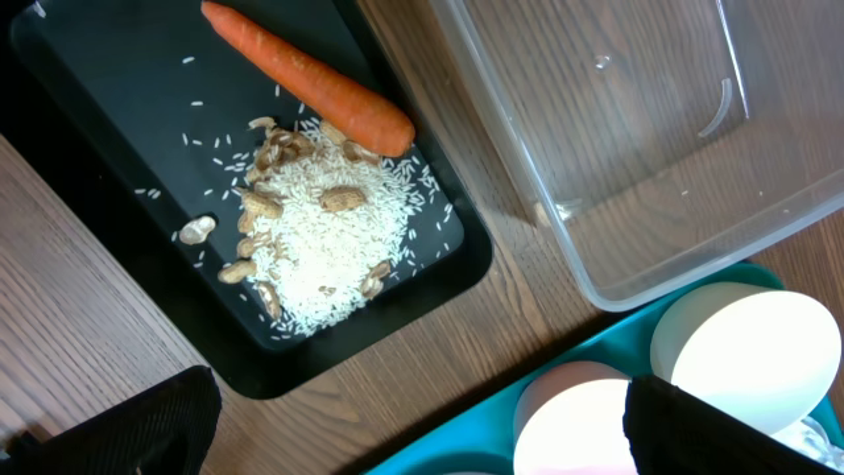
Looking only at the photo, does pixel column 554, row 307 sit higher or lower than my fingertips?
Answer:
Higher
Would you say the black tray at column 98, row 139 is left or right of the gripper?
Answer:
Left
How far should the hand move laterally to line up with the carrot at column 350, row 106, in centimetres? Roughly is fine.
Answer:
4 centimetres to the left
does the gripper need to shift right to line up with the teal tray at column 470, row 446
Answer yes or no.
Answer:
Yes
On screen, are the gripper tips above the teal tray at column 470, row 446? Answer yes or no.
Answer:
Yes
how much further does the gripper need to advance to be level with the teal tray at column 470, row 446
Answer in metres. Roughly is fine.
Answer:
~0.16 metres
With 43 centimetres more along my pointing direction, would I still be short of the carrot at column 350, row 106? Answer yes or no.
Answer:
No
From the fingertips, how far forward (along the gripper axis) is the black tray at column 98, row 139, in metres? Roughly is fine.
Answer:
~0.18 metres
